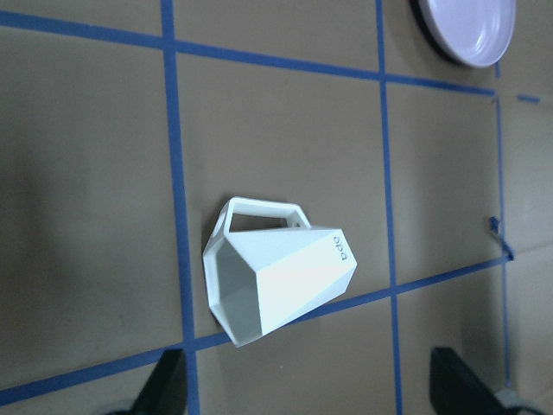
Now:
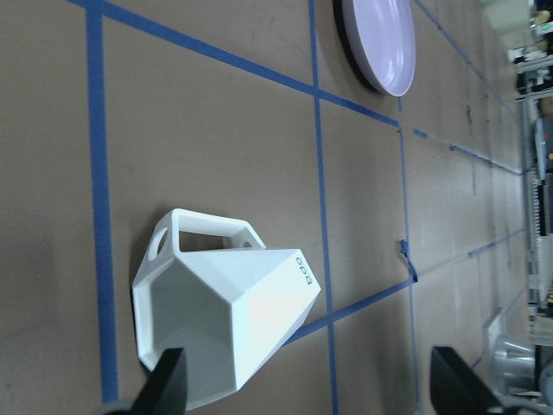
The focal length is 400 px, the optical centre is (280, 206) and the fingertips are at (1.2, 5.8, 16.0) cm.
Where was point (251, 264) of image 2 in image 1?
[286, 242]
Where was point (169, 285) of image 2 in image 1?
[227, 256]
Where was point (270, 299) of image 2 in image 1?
[298, 271]
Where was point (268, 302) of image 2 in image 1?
[295, 272]
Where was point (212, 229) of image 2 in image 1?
[267, 212]
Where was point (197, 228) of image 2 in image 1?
[252, 212]
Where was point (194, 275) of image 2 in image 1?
[235, 250]
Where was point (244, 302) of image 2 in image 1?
[270, 271]
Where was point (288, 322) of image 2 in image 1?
[317, 289]
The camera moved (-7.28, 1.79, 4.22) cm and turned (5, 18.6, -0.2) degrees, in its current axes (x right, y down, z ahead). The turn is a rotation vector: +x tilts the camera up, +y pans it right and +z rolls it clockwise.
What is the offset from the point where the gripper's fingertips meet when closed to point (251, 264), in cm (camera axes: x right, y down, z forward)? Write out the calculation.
Same point in image 1: (286, 242)
Lens distortion: small
Corrected for the turn = (286, 242) rotated by (-5, -18.6, 0.2) degrees = (151, 280)
Parallax in x = 151 - 251 = -100 px
Pixels from centre = 151 - 280 = -129 px
Depth = (focal length * move right - pixels from centre * move ahead) / parallax = (400 * (-7.28) - (-129) * 4.22) / (-100) = (-2912 - (-544.38)) / (-100) = -2367.62 / (-100) = 23.7 cm
Right of the camera = (x - centre x) * depth / focal length = (251 - 280) * 23.7 / 400 = -1.7 cm
Down from the camera = (y - centre y) * depth / focal length = (264 - 206) * 23.7 / 400 = 3.4 cm
From the fingertips = (right, down, depth) - fingertips = (-1.7, 3.4, 23.7) - (1.2, 5.8, 16.0) = (-2.9, -2.4, 7.7) cm
Would the fingertips close on that exact spot? no
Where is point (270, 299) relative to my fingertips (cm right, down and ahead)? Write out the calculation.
Same point in image 1: (298, 271)
Lens distortion: small
Corrected for the turn = (298, 271) rotated by (-5, -18.6, 0.2) degrees = (164, 311)
Parallax in x = 164 - 270 = -106 px
Pixels from centre = 164 - 280 = -116 px
Depth = (focal length * move right - pixels from centre * move ahead) / parallax = (400 * (-7.28) - (-116) * 4.22) / (-106) = (-2912 - (-489.52)) / (-106) = -2422.48 / (-106) = 22.9 cm
Right of the camera = (x - centre x) * depth / focal length = (270 - 280) * 22.9 / 400 = -0.6 cm
Down from the camera = (y - centre y) * depth / focal length = (299 - 206) * 22.9 / 400 = 5.3 cm
From the fingertips = (right, down, depth) - fingertips = (-0.6, 5.3, 22.9) - (1.2, 5.8, 16.0) = (-1.8, -0.5, 6.9) cm
Would the fingertips close on that exact spot? no
